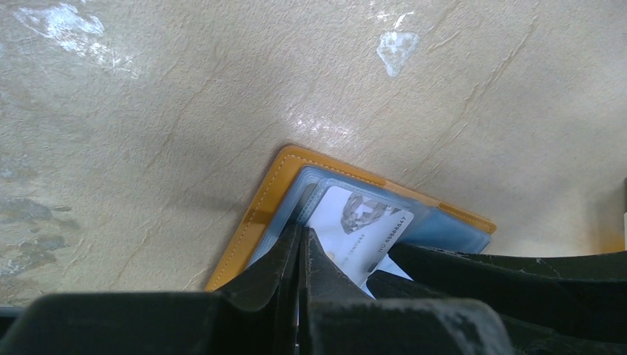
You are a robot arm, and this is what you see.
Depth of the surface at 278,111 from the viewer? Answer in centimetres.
12.4 centimetres.
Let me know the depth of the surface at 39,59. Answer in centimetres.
9.4 centimetres.
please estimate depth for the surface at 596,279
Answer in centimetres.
13.2 centimetres.
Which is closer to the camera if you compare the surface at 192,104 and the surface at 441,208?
The surface at 192,104.
